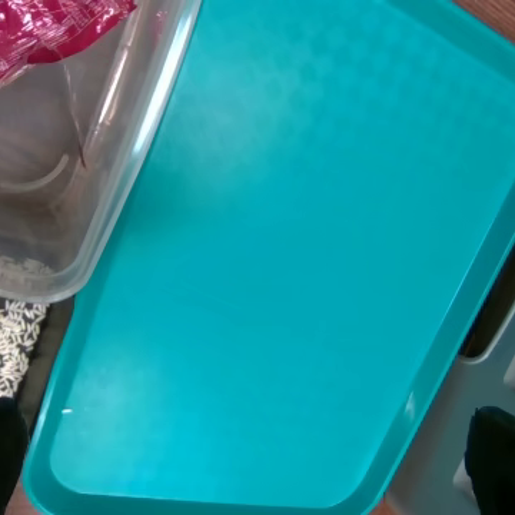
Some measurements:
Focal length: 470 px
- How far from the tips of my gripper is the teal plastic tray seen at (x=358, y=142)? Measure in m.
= 0.257
